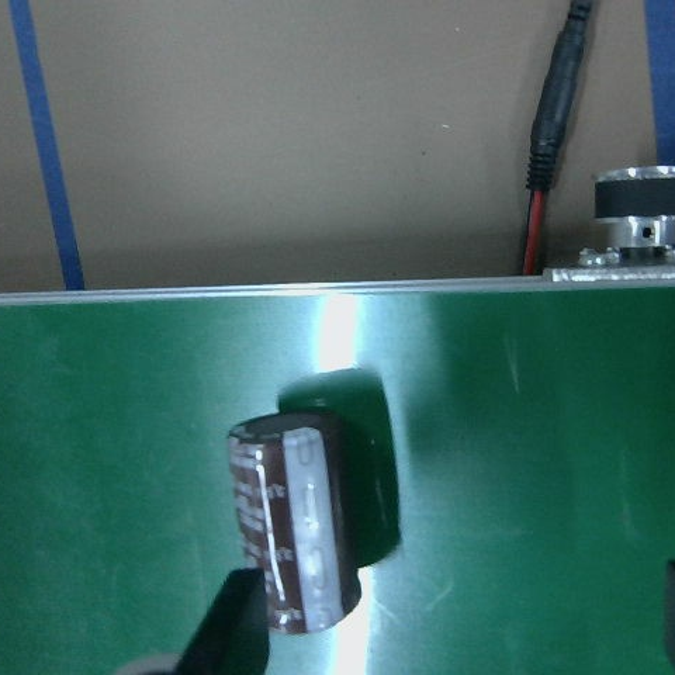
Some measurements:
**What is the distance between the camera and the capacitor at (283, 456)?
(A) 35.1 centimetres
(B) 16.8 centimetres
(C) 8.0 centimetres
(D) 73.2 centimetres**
(B) 16.8 centimetres

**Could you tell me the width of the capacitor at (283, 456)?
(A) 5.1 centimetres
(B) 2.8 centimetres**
(B) 2.8 centimetres

